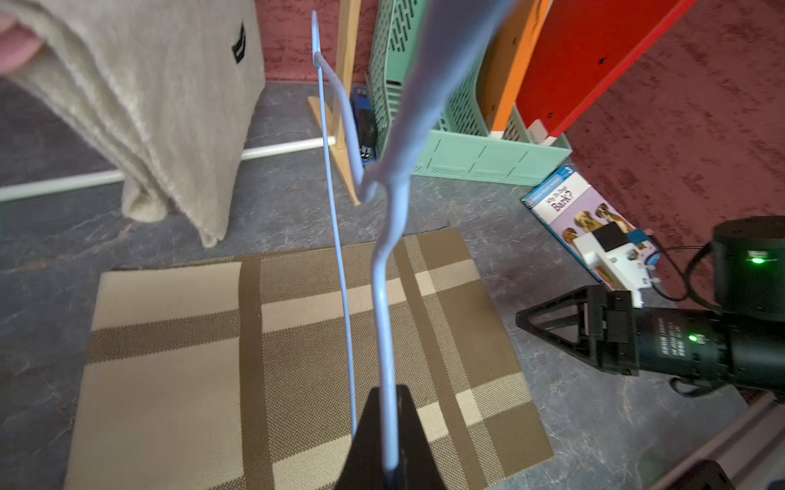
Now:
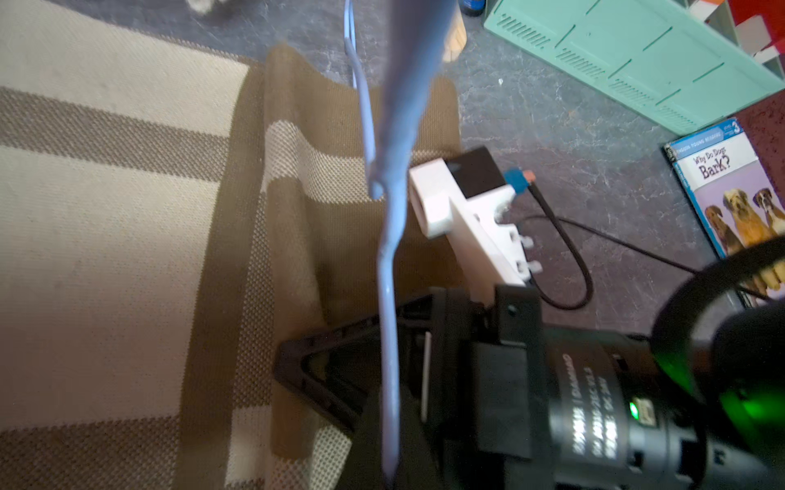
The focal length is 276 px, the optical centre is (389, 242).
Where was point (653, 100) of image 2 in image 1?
[503, 175]
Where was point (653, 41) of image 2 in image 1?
[481, 152]
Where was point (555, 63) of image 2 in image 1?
[432, 175]
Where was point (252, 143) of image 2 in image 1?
[251, 307]
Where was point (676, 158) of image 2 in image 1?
[532, 205]
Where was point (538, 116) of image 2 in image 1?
[427, 215]
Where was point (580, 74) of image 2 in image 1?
[450, 175]
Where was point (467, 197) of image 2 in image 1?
moved
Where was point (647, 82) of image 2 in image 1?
[492, 169]
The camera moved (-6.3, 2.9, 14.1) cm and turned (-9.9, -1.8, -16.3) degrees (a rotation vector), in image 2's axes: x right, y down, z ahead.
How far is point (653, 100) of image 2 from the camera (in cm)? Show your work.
Match in image 1: (503, 175)
Lens distortion: small, but non-square pixels can throw off triangulation
Depth by eye ≈ 33.6 cm
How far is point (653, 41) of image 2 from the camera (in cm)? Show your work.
Match in image 1: (481, 152)
Lens distortion: small, but non-square pixels can throw off triangulation
Depth by eye ≈ 28.1 cm
